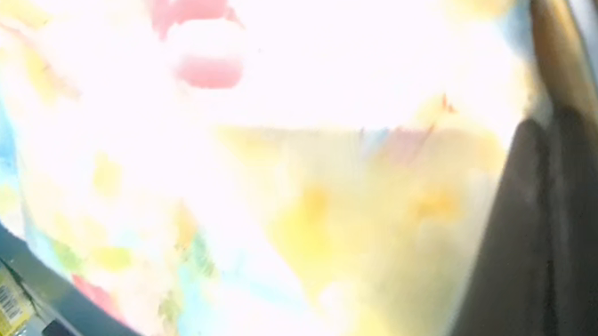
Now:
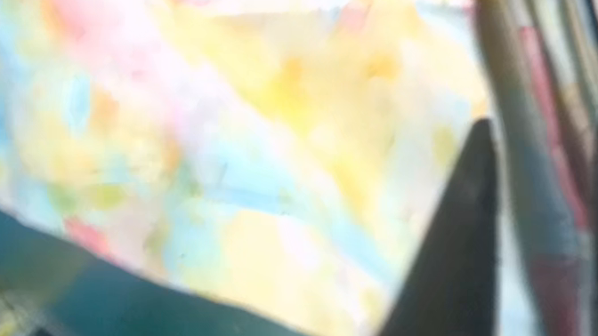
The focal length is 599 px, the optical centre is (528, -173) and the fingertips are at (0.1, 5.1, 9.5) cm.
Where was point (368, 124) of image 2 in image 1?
[414, 275]
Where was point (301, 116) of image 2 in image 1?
[321, 264]
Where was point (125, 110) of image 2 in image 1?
[131, 177]
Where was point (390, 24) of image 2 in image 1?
[457, 154]
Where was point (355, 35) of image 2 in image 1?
[406, 163]
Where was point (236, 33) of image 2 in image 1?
[246, 147]
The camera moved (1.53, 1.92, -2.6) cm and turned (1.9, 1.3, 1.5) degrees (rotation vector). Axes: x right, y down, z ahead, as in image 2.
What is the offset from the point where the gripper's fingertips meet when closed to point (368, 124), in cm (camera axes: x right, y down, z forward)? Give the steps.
Same point in image 1: (414, 275)
Lens distortion: small
Without the rotation = (414, 275) rotated by (-1.9, -1.3, -1.5) degrees = (409, 312)
Shift in y = 312 - 124 = 188 px
Pixels from centre = 312 - (-173) = 485 px
Depth = (focal length * move down - pixels from centre * move ahead) / shift = (599 * 1.92 - 485 * (-2.6)) / 188 = (1150.08 - (-1261)) / 188 = 2411.08 / 188 = 12.8 cm
Right of the camera ~ -3.4 cm
Down from the camera ~ 5.9 cm
From the fingertips = (right, down, depth) - fingertips = (-3.4, 5.9, 12.8) - (0.1, 5.1, 9.5) = (-3.5, 0.8, 3.3) cm
Is that point where the fingertips would close? no
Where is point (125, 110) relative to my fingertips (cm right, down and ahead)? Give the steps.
Same point in image 1: (131, 177)
Lens distortion: small
Without the rotation = (131, 177) rotated by (-1.9, -1.3, -1.5) degrees = (113, 221)
Shift in y = 221 - 110 = 111 px
Pixels from centre = 221 - (-173) = 394 px
Depth = (focal length * move down - pixels from centre * move ahead) / shift = (599 * 1.92 - 394 * (-2.6)) / 111 = (1150.08 - (-1024.4)) / 111 = 2174.48 / 111 = 19.6 cm
Right of the camera ~ -13.3 cm
Down from the camera ~ 8.6 cm
From the fingertips = (right, down, depth) - fingertips = (-13.3, 8.6, 19.6) - (0.1, 5.1, 9.5) = (-13.4, 3.5, 10.1) cm
Is that point where the fingertips would close? no
